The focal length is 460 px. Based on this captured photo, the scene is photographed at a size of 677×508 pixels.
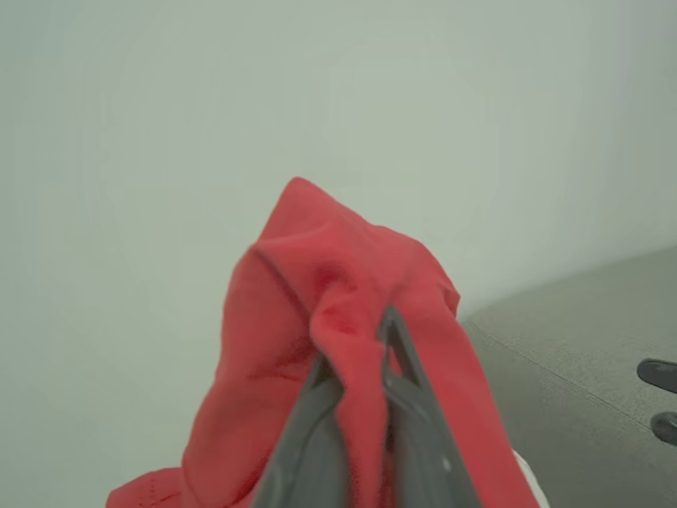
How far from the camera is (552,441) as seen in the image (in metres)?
0.502

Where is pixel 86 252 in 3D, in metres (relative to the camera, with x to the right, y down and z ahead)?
(-0.251, 0.000, 0.463)

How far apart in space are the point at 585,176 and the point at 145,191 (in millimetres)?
709

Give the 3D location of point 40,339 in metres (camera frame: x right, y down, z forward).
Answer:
(-0.303, 0.087, 0.464)

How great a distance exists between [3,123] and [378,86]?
37.9 cm

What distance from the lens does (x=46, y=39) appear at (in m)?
0.402

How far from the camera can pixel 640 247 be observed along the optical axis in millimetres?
959

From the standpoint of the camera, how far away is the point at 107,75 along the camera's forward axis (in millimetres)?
432

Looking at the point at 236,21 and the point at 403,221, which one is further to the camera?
the point at 403,221

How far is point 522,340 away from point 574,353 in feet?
0.223

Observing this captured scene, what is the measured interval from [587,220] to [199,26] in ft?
2.365

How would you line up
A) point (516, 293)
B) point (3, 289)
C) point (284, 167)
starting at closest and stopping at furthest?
1. point (3, 289)
2. point (284, 167)
3. point (516, 293)

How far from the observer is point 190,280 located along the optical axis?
1.714 ft

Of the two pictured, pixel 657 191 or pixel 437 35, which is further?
pixel 657 191

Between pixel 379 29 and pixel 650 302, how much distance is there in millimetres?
530

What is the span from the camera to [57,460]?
0.503 meters

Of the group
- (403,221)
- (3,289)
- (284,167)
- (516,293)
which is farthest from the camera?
(516,293)

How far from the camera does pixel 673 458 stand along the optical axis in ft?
1.308

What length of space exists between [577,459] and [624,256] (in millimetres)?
617

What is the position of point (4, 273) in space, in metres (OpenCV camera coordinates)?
(-0.313, 0.018, 0.433)

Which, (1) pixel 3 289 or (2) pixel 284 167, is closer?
(1) pixel 3 289

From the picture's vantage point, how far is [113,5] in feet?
1.368

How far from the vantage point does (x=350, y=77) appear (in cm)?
54.2
